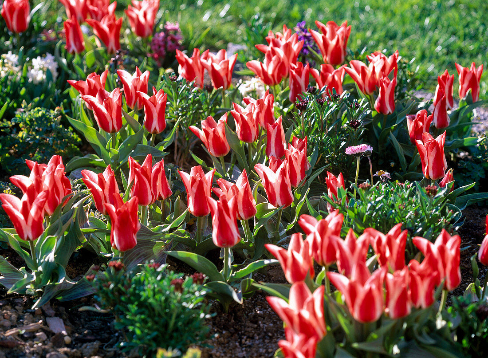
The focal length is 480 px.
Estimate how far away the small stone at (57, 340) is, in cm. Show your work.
Edge pixels: (58, 333), (58, 347)
Real size ≈ 5.8 cm
Size in the image = 347 - 333 = 14 px
Distance from the camera = focal length · real size / size in the image = 480 · 5.8 / 14 = 198.9 cm
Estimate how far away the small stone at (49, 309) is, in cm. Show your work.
Edge pixels: (44, 304), (52, 316)
Real size ≈ 6.3 cm
Size in the image = √((52 - 44)² + (316 - 304)²) = 14 px
Distance from the camera = focal length · real size / size in the image = 480 · 6.3 / 14 = 216.0 cm
